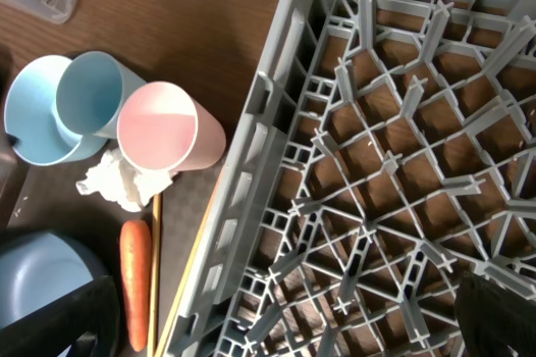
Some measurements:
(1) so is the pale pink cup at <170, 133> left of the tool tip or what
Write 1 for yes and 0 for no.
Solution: 1
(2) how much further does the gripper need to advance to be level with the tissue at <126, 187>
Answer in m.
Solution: 0.239 metres.
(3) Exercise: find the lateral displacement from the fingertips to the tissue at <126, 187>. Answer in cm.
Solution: Left: 17.1 centimetres.
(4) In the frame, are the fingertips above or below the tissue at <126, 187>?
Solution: Below.
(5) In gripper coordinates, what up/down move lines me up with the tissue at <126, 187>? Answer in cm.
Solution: Down: 7.8 centimetres.
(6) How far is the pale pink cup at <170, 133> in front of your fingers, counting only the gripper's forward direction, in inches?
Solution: 9.2 inches.
